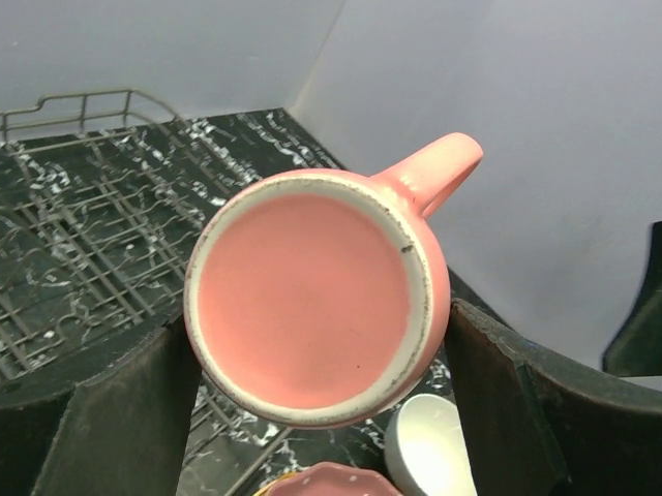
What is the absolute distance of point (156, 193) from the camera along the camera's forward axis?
589 mm

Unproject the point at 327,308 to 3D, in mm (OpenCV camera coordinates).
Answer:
(-1, 14, 102)

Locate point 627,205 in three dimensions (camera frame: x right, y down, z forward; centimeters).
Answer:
(44.2, -6.4, 65.8)

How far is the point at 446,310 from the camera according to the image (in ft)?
0.35

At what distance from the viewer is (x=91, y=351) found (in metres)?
0.10

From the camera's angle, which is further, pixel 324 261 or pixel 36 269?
pixel 36 269

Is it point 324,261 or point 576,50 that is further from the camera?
point 576,50

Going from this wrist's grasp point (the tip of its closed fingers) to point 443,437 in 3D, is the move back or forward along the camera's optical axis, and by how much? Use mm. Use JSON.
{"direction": "forward", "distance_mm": 316}

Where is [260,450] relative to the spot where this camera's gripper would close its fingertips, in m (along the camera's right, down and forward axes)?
(-0.067, 0.177, 0.281)

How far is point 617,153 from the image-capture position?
647mm

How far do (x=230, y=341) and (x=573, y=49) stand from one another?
2.361 ft

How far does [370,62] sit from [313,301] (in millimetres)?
802

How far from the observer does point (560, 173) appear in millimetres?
697

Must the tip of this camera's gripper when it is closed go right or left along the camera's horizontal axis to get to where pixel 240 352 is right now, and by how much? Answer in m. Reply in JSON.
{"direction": "left", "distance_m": 0.019}

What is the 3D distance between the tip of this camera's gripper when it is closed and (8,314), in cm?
38.4

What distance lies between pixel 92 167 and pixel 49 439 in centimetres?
57.7

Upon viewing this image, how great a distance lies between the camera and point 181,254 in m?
0.54

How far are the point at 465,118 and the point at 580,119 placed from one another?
0.17 meters

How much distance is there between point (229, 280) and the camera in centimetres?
10.4

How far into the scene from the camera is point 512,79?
69.5 centimetres

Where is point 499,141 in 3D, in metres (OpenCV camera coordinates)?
(0.277, -0.176, 0.734)

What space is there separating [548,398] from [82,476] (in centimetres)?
8.1

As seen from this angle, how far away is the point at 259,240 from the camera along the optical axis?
10.4 cm

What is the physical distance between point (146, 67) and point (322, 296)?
24.45 inches

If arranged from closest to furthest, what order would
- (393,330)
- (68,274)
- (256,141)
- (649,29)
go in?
(393,330) → (68,274) → (649,29) → (256,141)

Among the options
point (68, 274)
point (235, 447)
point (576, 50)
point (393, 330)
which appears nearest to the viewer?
point (393, 330)

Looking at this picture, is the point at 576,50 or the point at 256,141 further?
the point at 256,141
